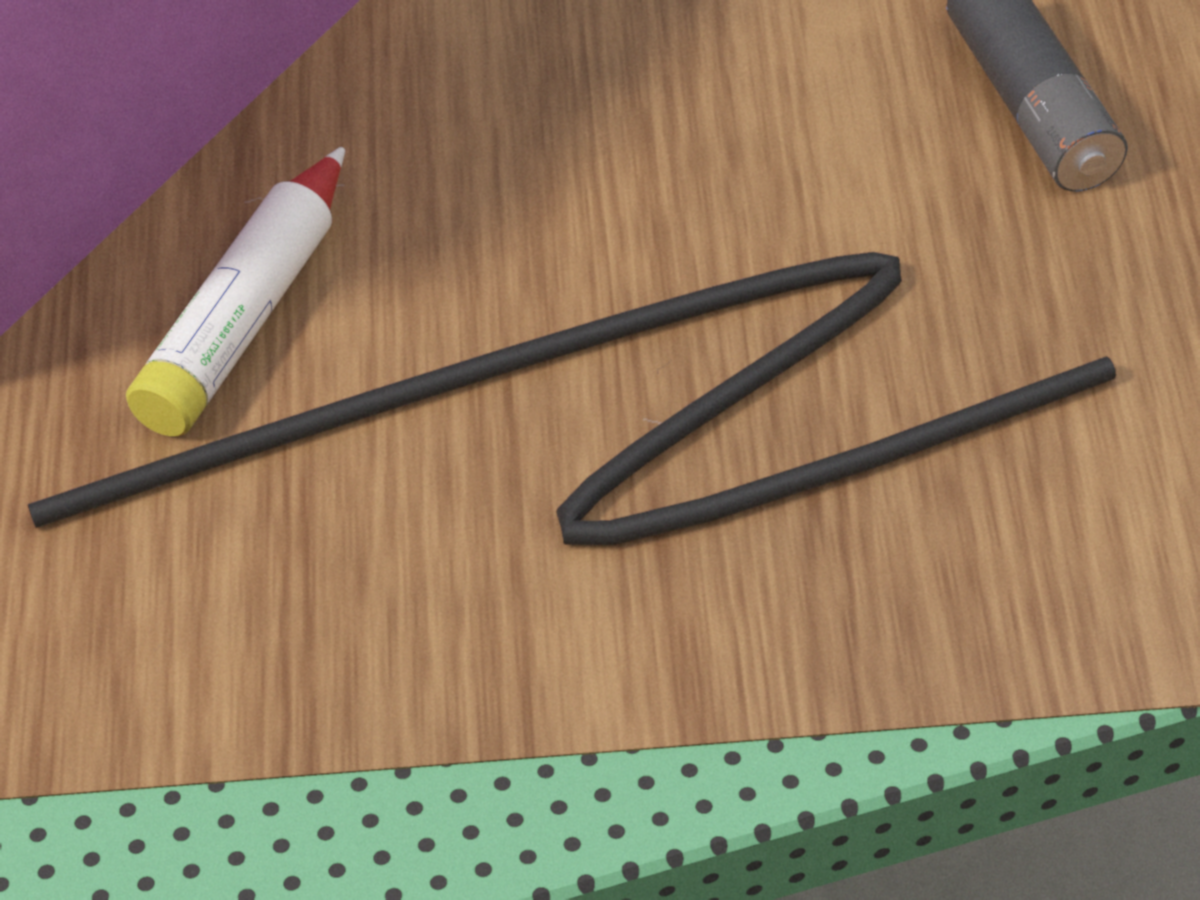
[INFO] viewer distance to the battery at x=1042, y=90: 78 centimetres
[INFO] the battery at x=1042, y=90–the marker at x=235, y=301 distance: 22 centimetres
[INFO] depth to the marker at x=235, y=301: 74 centimetres
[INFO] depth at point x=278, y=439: 73 centimetres
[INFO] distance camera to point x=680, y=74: 81 centimetres
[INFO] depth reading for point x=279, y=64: 82 centimetres
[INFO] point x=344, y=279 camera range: 77 centimetres
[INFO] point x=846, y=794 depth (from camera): 66 centimetres
